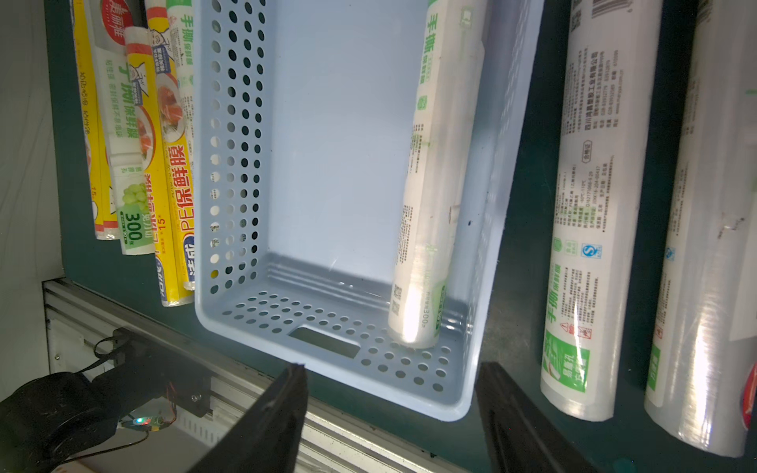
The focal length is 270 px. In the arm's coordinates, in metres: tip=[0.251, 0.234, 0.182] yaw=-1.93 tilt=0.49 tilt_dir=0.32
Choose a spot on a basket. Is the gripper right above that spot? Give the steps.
Basket: pixel (306, 71)
Going straight down, the gripper lands at: (444, 281)
Gap right in the picture ≈ -0.146 m
Gap up in the picture ≈ 0.187 m
Picture right, in the arm's axes = (cos(yaw), sin(yaw)) = (cos(-1.93), sin(-1.93)) = (-0.352, -0.936)
Picture up, in the arm's axes = (-sin(yaw), cos(yaw)) = (0.936, -0.352)
Move = gap right × picture right + gap up × picture up = -0.146 × (-0.352, -0.936) + 0.187 × (0.936, -0.352) = (0.226, 0.071) m
New position = tip + move = (0.251, 0.234) + (0.226, 0.071) = (0.477, 0.305) m
Distance to move = √(0.226² + 0.071²) = 0.237 m
Lined up (within 0.02 m)? 0.237 ≥ 0.02, so no
